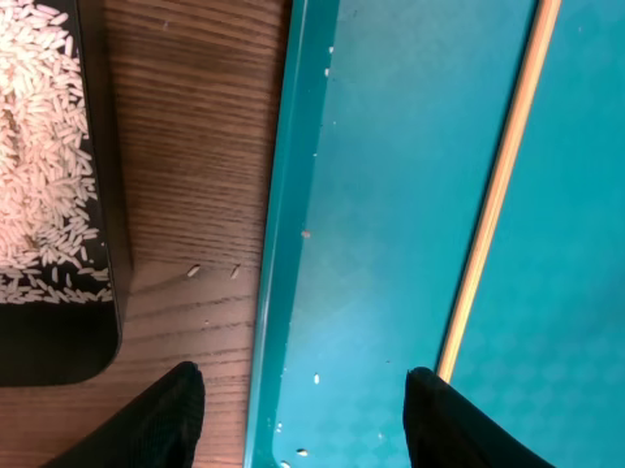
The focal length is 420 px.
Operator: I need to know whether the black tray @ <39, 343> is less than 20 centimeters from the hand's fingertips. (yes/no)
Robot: Yes
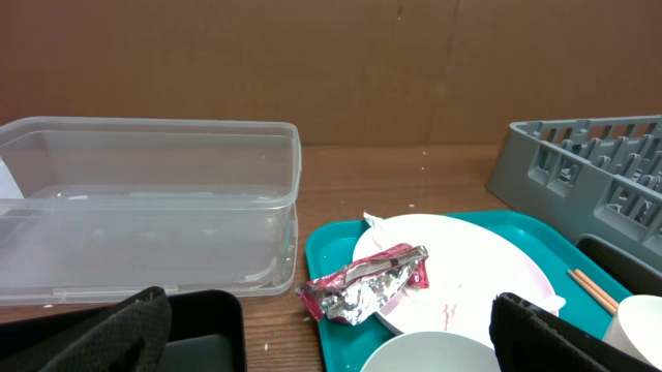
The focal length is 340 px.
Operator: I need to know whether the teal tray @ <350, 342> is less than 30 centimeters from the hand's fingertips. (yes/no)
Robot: Yes
